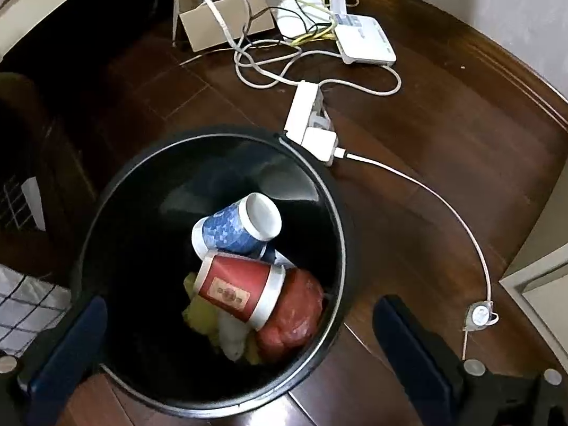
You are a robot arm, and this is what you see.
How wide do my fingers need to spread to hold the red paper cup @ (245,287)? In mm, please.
82mm.

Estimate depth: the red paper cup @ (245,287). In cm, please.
30.9cm.

